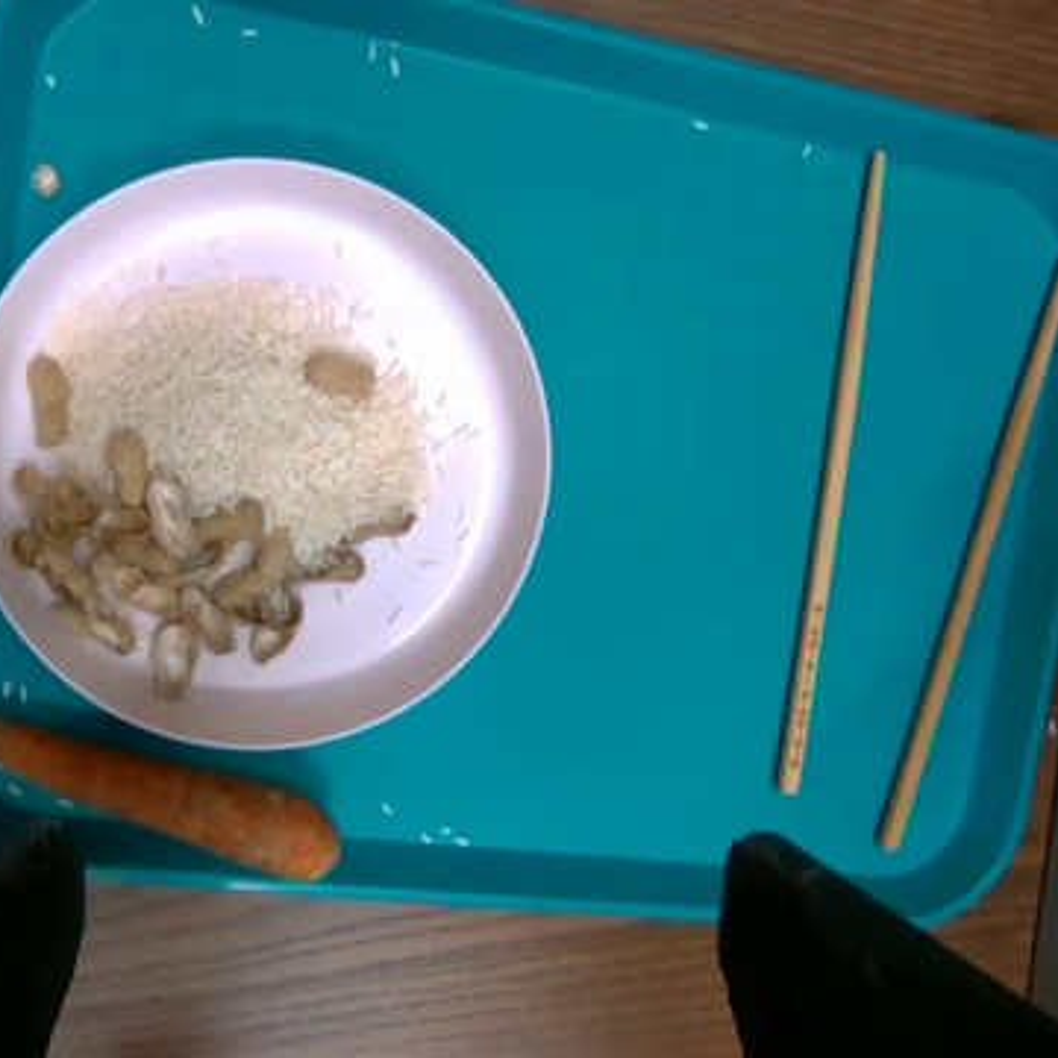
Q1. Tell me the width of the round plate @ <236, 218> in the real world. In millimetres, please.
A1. Approx. 187 millimetres

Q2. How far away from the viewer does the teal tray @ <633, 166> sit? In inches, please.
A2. Approx. 13.2 inches

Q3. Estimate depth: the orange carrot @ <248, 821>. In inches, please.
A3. Approx. 11.9 inches

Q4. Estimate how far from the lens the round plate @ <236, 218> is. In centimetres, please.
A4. Approx. 30.3 centimetres

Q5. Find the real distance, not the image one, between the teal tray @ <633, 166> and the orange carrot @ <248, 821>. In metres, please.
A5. Approx. 0.258 metres

